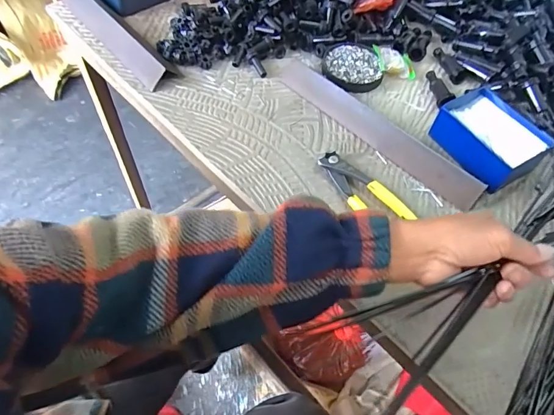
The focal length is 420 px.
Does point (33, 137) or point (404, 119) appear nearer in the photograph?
point (404, 119)

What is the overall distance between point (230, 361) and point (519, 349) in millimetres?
860

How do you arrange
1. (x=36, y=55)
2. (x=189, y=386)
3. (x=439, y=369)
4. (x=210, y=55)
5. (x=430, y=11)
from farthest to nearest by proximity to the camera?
(x=36, y=55) → (x=189, y=386) → (x=430, y=11) → (x=210, y=55) → (x=439, y=369)

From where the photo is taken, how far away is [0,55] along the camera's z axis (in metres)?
1.64

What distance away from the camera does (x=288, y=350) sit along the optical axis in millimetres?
1042

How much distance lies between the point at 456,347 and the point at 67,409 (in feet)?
1.33

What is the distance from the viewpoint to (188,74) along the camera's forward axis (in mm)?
559

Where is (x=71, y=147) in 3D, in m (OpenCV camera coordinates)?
(-0.771, -0.223, 1.576)

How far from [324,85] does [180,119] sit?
0.618 feet

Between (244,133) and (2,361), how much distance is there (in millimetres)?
343

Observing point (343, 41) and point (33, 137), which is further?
point (33, 137)

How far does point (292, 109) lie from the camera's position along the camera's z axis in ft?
1.75

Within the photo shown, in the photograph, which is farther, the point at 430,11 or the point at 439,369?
the point at 430,11

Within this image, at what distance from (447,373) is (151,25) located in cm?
59.1

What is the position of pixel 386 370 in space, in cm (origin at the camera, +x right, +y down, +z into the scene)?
(28.9, 42.9, 110.8)

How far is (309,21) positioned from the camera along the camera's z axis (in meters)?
0.60

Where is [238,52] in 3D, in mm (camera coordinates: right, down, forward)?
(-53, -212, 576)

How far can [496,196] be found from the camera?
0.48 m

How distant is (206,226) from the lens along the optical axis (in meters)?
0.30

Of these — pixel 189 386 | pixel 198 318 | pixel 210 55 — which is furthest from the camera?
pixel 189 386

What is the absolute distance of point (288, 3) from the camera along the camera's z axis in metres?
0.60

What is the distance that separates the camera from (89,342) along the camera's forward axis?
0.28 m

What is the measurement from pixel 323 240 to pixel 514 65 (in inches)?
17.49
